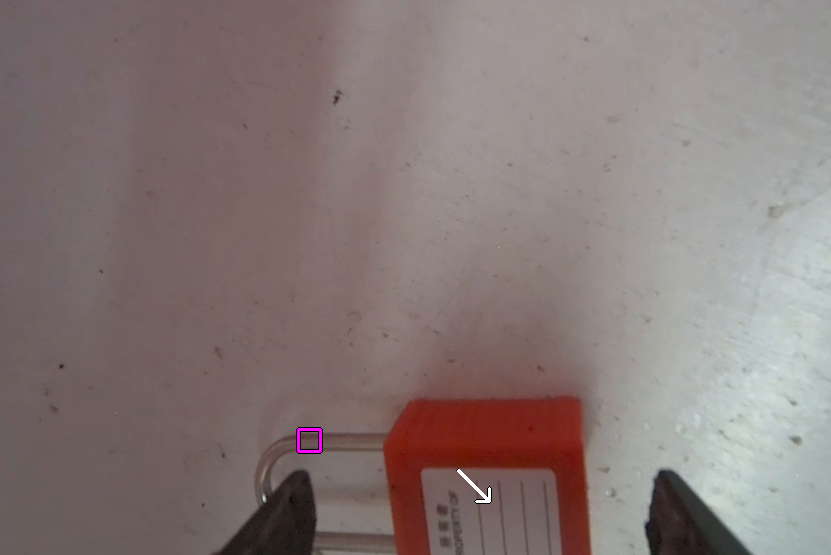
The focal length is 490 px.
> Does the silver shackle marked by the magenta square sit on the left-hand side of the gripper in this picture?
yes
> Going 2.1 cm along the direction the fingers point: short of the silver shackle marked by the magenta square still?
yes
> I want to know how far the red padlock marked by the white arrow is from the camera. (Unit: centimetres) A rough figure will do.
11
